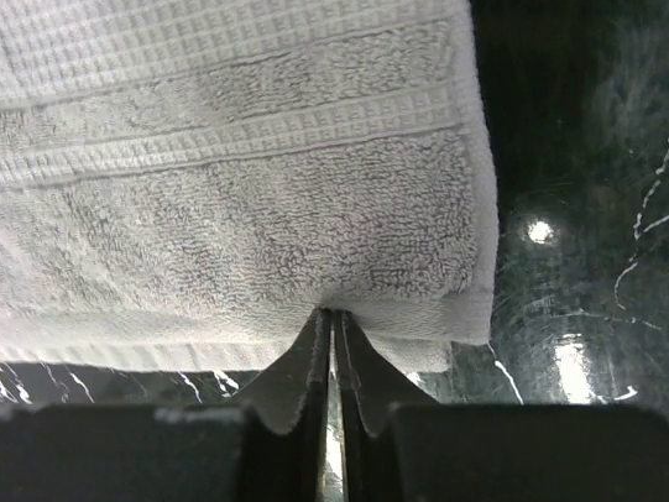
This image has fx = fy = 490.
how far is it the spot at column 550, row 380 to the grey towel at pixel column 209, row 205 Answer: 4.5 in
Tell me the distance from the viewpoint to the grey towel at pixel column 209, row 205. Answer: 5.5 in
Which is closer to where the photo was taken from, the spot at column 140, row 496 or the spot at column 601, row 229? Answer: The spot at column 140, row 496
